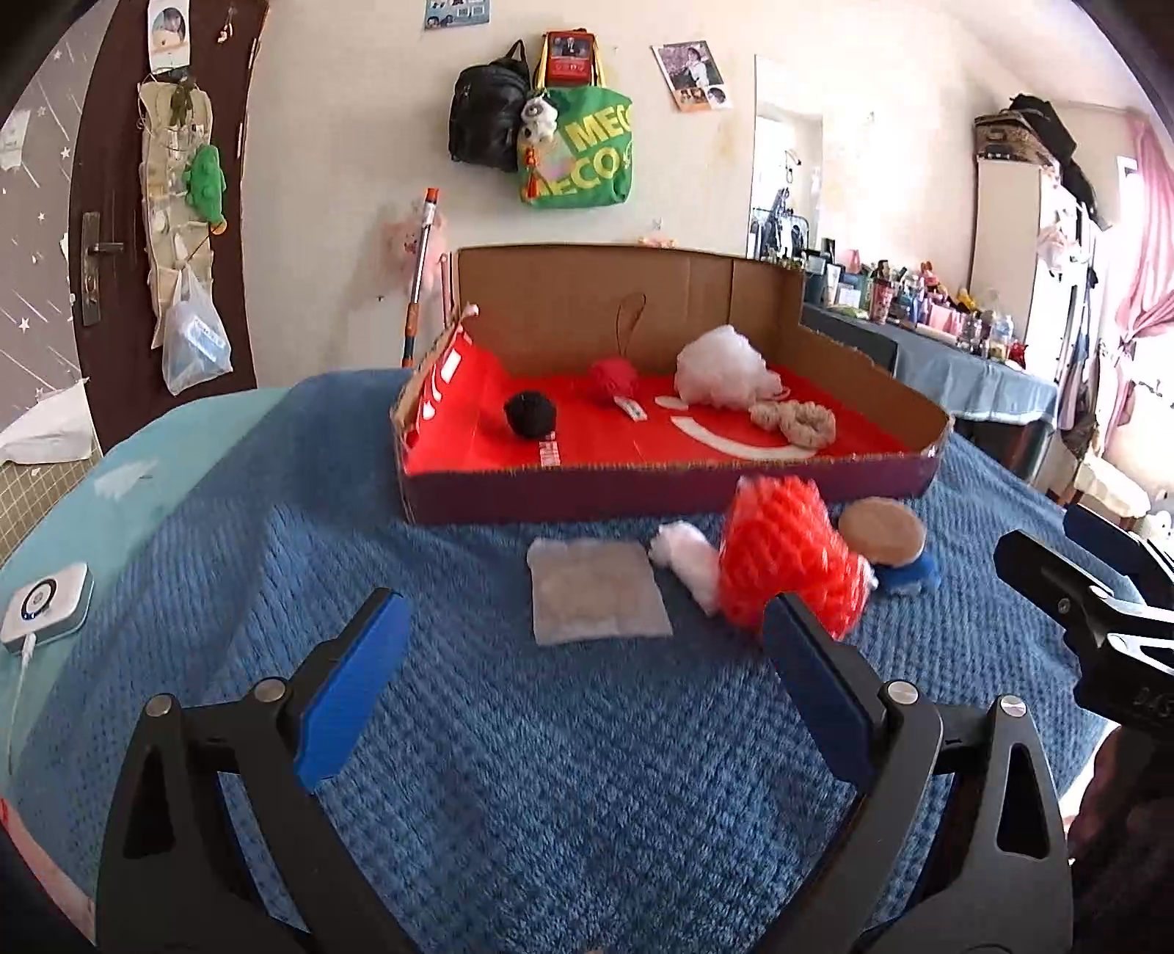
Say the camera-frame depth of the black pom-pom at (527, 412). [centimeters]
The black pom-pom at (527, 412) sits about 30.4 centimeters away.
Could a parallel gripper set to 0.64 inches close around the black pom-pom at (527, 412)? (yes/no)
no
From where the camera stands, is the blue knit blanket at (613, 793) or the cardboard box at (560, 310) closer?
Should be the blue knit blanket.
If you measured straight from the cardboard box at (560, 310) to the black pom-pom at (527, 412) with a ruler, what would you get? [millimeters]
~175 millimeters
